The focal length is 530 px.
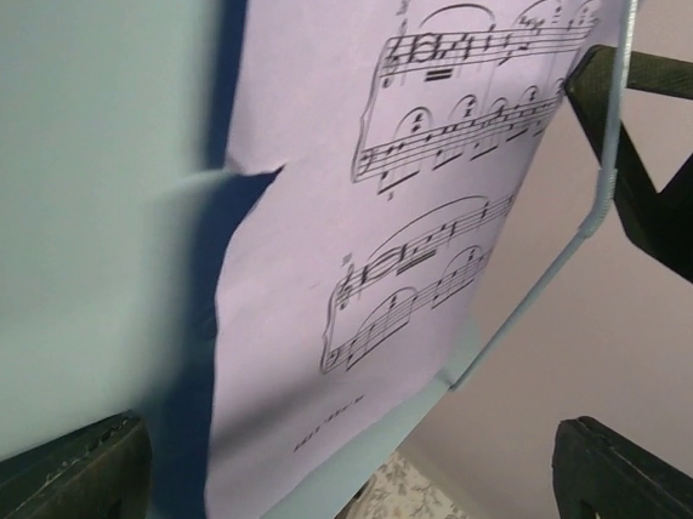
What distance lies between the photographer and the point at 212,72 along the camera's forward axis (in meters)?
0.061

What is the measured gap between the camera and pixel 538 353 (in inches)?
26.56

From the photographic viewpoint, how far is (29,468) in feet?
0.232

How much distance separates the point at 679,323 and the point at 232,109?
25.62 inches

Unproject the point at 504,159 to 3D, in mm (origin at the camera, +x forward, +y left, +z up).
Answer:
(138, -41, 26)

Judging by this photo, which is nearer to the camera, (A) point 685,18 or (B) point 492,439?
(A) point 685,18

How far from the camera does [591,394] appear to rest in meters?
0.652

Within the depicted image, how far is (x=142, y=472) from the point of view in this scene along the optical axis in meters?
0.093

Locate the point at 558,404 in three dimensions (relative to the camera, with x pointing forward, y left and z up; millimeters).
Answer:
(678, -273, -187)

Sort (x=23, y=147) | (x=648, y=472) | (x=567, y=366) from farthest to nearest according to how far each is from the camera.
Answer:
(x=567, y=366) > (x=648, y=472) > (x=23, y=147)

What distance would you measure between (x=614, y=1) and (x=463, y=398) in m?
0.660

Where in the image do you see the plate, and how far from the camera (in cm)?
(9, 207), 5.0 cm

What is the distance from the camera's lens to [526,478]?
2.391ft

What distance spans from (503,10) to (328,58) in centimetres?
4.8

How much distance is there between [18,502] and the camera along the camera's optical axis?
63 millimetres

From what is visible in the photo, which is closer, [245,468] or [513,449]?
[245,468]

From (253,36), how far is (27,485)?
63mm

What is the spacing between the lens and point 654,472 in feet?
0.227
